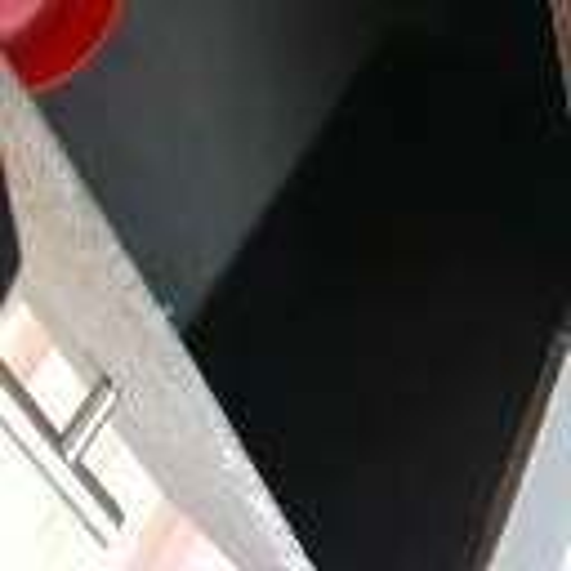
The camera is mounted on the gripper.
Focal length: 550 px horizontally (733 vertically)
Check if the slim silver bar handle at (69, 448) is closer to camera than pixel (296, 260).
Yes.

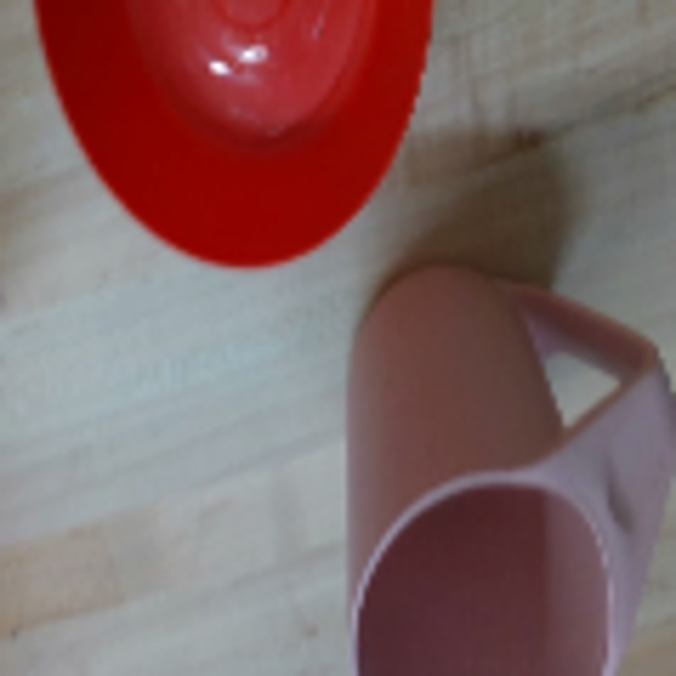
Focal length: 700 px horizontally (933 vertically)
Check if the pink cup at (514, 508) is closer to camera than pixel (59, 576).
Yes.

